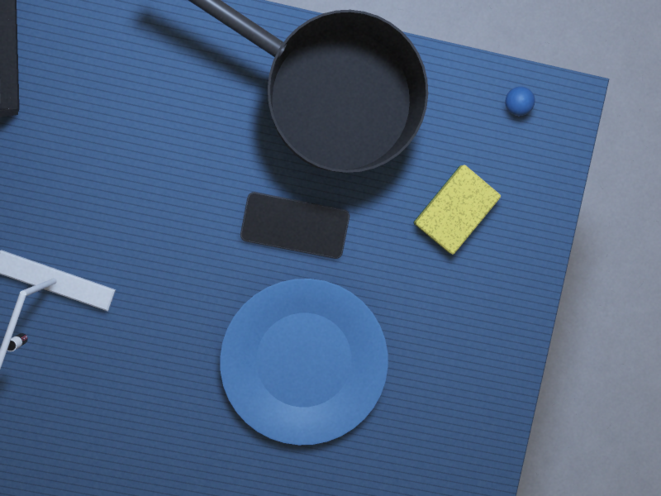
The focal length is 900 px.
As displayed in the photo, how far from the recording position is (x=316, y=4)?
2.120 meters

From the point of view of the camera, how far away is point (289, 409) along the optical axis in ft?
4.066

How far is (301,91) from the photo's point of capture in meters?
1.215

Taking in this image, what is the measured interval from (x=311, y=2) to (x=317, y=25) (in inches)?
40.13

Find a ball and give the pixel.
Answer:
[520,101]

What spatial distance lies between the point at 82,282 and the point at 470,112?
57.8cm

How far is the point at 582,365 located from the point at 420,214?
1.157 m

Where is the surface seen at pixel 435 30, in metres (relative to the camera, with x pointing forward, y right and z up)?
(2.143, 0.252, 0.521)

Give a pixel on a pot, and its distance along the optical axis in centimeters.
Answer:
(340, 86), 121.8 centimeters

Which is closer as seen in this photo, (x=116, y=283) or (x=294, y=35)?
(x=294, y=35)

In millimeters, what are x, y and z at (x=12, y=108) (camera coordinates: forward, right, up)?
(1182, -420, 184)

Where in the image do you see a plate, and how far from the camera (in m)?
(303, 361), 1.238 m

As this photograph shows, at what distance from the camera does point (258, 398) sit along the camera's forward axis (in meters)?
1.231

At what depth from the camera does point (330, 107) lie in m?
1.219

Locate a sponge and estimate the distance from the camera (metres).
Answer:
[457,209], 1.217 metres

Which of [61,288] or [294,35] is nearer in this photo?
[294,35]

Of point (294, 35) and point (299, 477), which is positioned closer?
point (294, 35)

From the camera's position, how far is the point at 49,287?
1.200 m

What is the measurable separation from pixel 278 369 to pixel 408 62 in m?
0.451

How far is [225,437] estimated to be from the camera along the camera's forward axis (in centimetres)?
124.2

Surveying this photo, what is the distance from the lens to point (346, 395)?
1.241 metres
